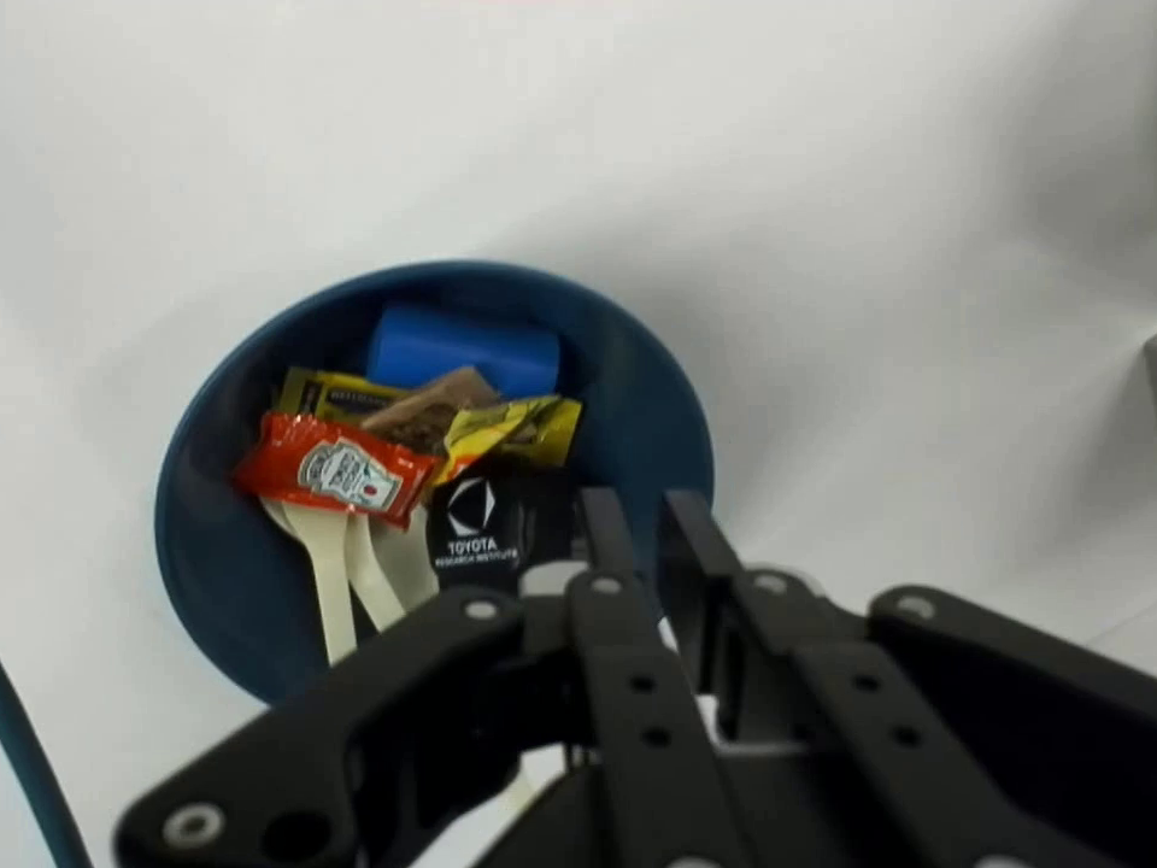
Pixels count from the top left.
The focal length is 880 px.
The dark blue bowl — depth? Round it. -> The depth is 29 cm.
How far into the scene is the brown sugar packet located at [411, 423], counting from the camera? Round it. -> It's roughly 29 cm from the lens.
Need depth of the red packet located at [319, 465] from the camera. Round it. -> Around 29 cm.
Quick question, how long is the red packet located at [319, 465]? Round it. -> Around 6 cm, longest side.
